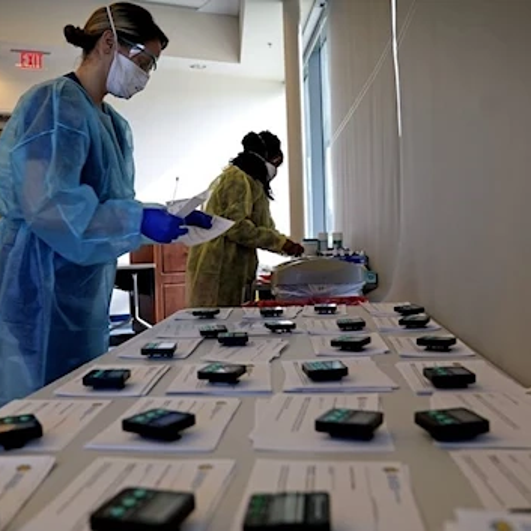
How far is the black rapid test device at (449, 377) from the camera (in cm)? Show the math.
Endpoints: (425, 377), (475, 375)
Actual size ≈ 6.4 cm
Size in the image = √((475 - 425)² + (377 - 375)²) = 50 px
Focal length ≈ 630 px
Depth = focal length · actual size / size in the image = 630 · 6.4 / 50 = 80.6 cm
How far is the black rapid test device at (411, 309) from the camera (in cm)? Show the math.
Endpoints: (394, 311), (424, 307)
Actual size ≈ 7.1 cm
Size in the image = √((424 - 394)² + (311 - 307)²) = 30 px
Depth = focal length · actual size / size in the image = 630 · 7.1 / 30 = 149.1 cm
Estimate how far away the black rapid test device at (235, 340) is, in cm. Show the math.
Endpoints: (217, 339), (249, 338)
Actual size ≈ 5.9 cm
Size in the image = √((249 - 217)² + (339 - 338)²) = 32 px
Depth = focal length · actual size / size in the image = 630 · 5.9 / 32 = 116.2 cm
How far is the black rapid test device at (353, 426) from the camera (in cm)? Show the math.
Endpoints: (314, 421), (379, 426)
Actual size ≈ 6.3 cm
Size in the image = √((379 - 314)² + (426 - 421)²) = 65 px
Depth = focal length · actual size / size in the image = 630 · 6.3 / 65 = 61.1 cm
